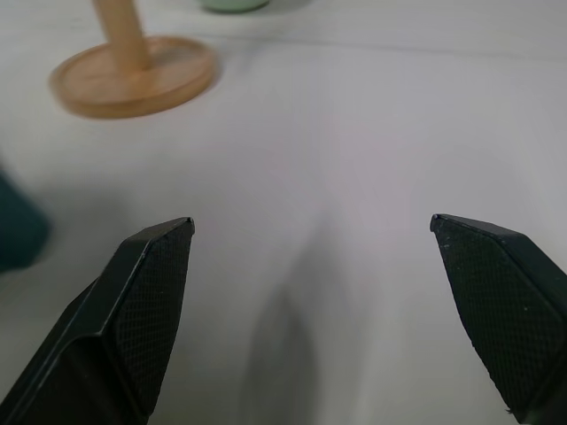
Prompt: How far away does pixel (x=396, y=352) sit from the point where this was shot? Answer in centimetres.
Response: About 12.2 cm.

Prompt: What's the z-distance of pixel (x=151, y=125) from the camera? Answer in centimetres.
Response: About 24.1 cm.

Prompt: Which is nearer to the camera, would you say: pixel (x=246, y=338) or pixel (x=161, y=248)?
Response: Pixel (x=161, y=248).

Prompt: What is the distance between the camera and pixel (x=484, y=288)? Answer in centimetres.
Response: About 7.6 cm.

Prompt: Which has the larger depth value, pixel (x=137, y=19) or pixel (x=332, y=330)?
Response: Pixel (x=137, y=19).

Prompt: Next, the distance between pixel (x=246, y=338) and pixel (x=396, y=352). Answer in centimetres.
Response: About 5.3 cm.

